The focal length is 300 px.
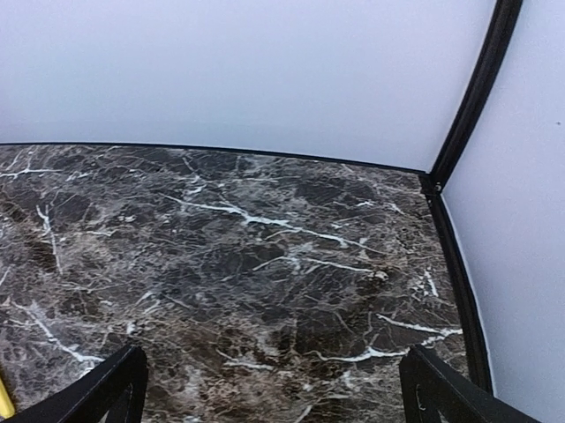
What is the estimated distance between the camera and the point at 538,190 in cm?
27.5

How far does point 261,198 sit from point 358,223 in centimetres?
14.3

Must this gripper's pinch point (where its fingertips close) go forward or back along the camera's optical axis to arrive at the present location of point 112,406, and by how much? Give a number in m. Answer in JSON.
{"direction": "back", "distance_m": 0.022}

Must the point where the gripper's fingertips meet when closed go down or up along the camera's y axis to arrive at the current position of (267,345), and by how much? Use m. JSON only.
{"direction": "down", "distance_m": 0.086}

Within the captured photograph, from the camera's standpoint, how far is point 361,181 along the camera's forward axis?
0.48 meters

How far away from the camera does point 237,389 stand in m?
0.26

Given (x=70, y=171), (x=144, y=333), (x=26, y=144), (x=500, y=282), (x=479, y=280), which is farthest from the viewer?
(x=26, y=144)

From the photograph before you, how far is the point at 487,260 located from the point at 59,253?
2.015 ft

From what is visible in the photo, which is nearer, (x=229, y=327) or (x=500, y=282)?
(x=229, y=327)

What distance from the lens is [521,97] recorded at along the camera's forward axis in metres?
0.30

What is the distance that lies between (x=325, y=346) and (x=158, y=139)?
46.3 cm

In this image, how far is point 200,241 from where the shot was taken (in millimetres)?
379

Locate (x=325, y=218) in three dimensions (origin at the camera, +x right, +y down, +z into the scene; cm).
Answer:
(7.1, 0.9, 41.7)

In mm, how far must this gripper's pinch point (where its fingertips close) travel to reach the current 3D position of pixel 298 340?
223

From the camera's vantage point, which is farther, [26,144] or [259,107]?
[26,144]

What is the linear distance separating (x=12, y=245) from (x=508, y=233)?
72.4 cm

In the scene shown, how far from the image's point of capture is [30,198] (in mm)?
410

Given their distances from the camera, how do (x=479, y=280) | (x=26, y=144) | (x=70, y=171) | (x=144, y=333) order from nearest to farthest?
1. (x=144, y=333)
2. (x=479, y=280)
3. (x=70, y=171)
4. (x=26, y=144)

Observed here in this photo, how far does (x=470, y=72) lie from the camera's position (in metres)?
0.39

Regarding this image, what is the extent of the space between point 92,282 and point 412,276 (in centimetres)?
40.7

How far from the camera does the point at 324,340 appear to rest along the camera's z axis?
0.983ft

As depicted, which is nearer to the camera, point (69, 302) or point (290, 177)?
point (69, 302)

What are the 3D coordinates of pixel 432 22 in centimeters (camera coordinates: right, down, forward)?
(23.1, -27.8, 34.1)

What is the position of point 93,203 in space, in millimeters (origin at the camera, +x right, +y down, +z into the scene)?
(-281, -14, 413)

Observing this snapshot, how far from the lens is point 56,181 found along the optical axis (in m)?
0.44

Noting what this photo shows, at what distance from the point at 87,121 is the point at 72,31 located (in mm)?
189

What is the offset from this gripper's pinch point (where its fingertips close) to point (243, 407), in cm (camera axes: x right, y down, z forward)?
(-3.0, 13.5, 15.4)
